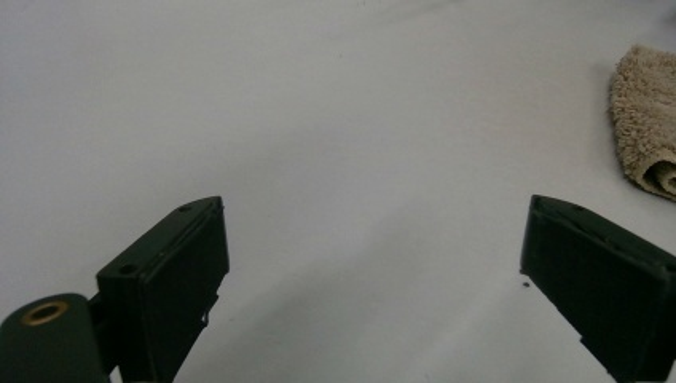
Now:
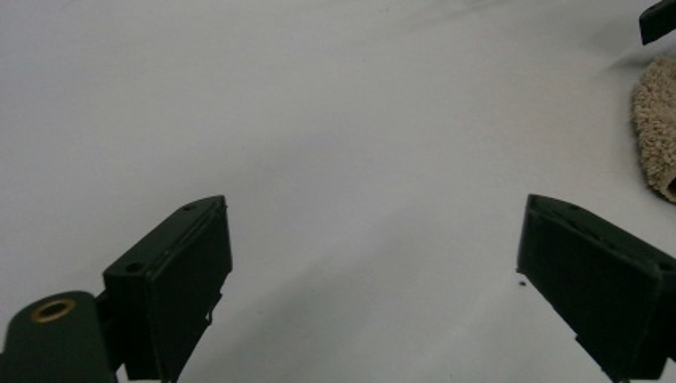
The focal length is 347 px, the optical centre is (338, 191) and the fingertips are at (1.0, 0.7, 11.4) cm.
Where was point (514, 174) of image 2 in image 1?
[495, 169]
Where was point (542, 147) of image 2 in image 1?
[522, 140]
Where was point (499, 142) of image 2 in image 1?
[480, 136]
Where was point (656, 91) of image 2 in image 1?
[631, 80]
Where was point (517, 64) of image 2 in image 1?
[496, 55]
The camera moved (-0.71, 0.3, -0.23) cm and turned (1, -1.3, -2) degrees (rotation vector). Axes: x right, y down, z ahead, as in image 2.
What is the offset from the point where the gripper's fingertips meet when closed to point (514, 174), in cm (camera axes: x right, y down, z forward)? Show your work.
In image 1: (495, 169)
Lens distortion: small
With the camera's turn undone = (495, 169) rotated by (-1, 1.3, 2) degrees = (505, 181)
Shift in x = 505 − 514 = -9 px, too small to triangulate
Estimated depth ≈ 18.7 cm
Right of the camera = (x − centre x) × depth ÷ focal length = (514 − 338) × 18.7 ÷ 347 = 9.5 cm
Down from the camera = (y − centre y) × depth ÷ focal length = (174 − 191) × 18.7 ÷ 347 = -0.9 cm
From the fingertips = (right, down, depth) − fingertips = (9.5, -0.9, 18.7) − (1.0, 0.7, 11.4) = (8.5, -1.6, 7.3) cm
Between the fingers? no
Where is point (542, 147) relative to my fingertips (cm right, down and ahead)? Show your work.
In image 1: (522, 140)
Lens distortion: small
With the camera's turn undone = (522, 140) rotated by (-1, 1.3, 2) degrees = (533, 152)
Shift in x = 533 − 542 = -9 px, too small to triangulate
Estimated depth ≈ 20.2 cm
Right of the camera = (x − centre x) × depth ÷ focal length = (542 − 338) × 20.2 ÷ 347 = 11.9 cm
Down from the camera = (y − centre y) × depth ÷ focal length = (147 − 191) × 20.2 ÷ 347 = -2.6 cm
From the fingertips = (right, down, depth) − fingertips = (11.9, -2.6, 20.2) − (1.0, 0.7, 11.4) = (10.9, -3.3, 8.8) cm
Between the fingers? no
